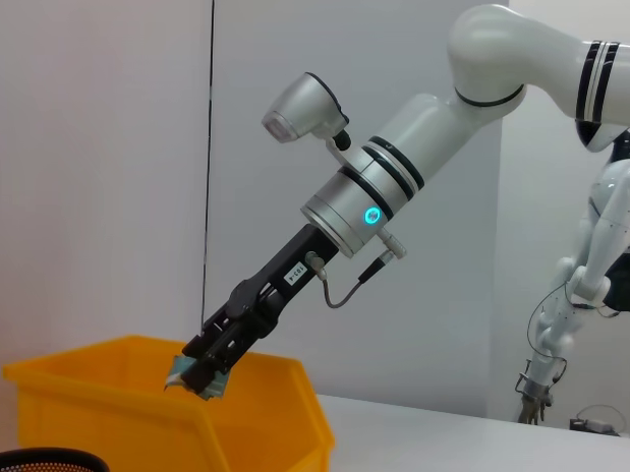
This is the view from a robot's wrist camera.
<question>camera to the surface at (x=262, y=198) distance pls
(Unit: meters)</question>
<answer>0.868 meters</answer>
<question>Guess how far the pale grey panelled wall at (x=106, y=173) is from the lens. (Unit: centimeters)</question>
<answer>66.0 centimeters</answer>
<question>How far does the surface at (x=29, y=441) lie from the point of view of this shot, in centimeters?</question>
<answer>45.9 centimeters</answer>
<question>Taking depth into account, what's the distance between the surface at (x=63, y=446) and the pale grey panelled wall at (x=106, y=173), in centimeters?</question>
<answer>30.8 centimeters</answer>
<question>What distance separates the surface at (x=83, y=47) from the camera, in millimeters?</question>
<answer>615 millimeters</answer>
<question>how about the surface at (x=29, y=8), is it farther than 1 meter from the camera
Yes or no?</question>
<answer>no</answer>
